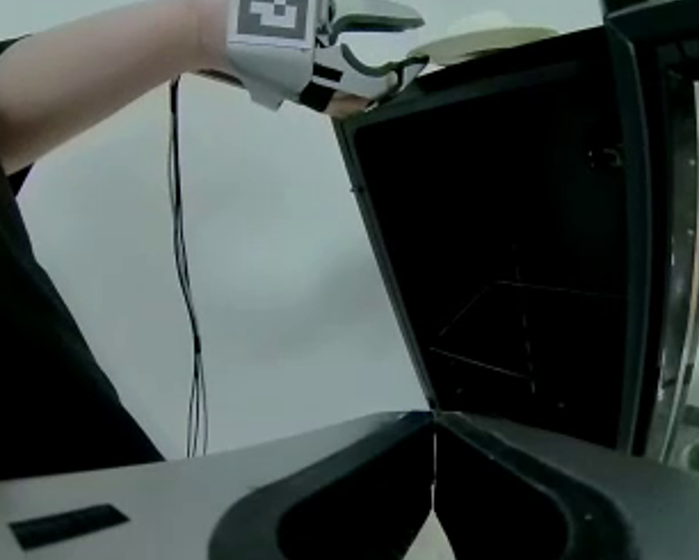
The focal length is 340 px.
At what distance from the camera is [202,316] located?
71.1 centimetres

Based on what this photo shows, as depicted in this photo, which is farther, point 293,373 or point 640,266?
point 293,373

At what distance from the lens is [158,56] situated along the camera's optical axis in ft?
0.644

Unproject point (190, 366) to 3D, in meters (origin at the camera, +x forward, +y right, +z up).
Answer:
(0.710, -0.330, -0.179)

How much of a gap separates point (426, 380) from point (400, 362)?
1.357 feet

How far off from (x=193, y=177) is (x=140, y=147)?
0.116m

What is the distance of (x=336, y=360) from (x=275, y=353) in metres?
0.160

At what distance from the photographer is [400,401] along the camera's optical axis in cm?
98.4

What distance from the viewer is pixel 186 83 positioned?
2.052ft

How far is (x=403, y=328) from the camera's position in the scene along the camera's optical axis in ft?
1.733

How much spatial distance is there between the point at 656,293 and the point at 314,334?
734mm

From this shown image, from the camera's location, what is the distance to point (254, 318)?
2.498 feet

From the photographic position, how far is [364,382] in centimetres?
91.5

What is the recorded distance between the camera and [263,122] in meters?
0.711

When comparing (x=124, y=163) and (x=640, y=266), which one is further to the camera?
(x=124, y=163)

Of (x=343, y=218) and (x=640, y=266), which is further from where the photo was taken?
(x=343, y=218)

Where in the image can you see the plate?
(487,35)

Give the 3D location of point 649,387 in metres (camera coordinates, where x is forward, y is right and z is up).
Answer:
(0.191, 0.216, -0.087)
